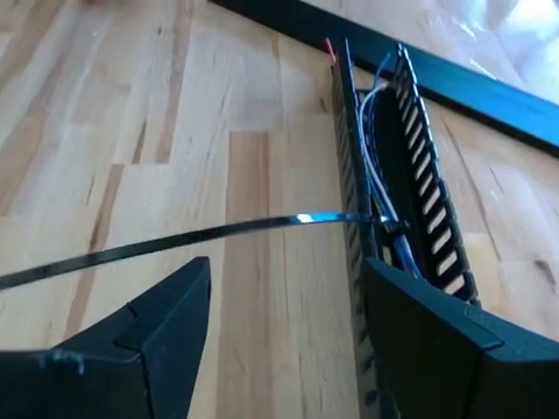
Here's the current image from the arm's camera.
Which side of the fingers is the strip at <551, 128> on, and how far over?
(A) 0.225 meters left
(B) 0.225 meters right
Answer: (B)
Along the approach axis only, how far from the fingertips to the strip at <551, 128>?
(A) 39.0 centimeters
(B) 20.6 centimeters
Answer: (B)
